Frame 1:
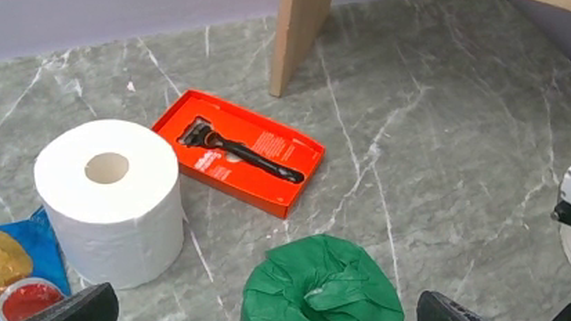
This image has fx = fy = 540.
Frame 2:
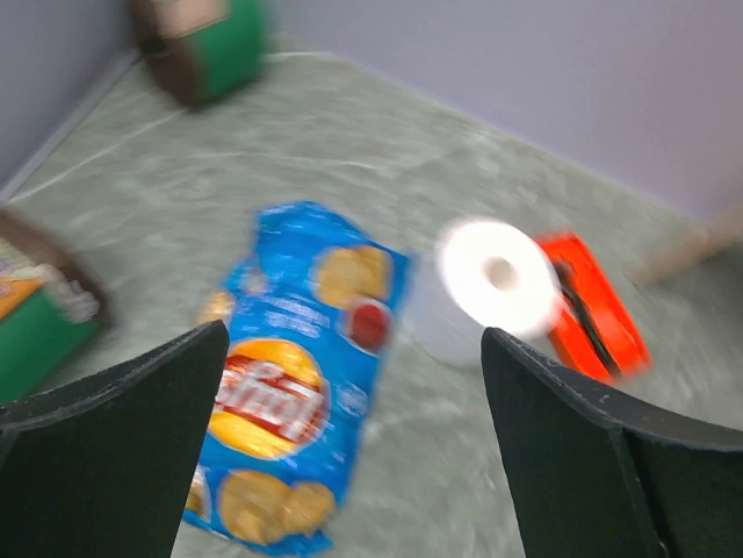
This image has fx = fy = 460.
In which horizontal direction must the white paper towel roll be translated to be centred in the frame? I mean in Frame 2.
left
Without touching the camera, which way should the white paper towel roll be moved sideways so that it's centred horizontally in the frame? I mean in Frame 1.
right
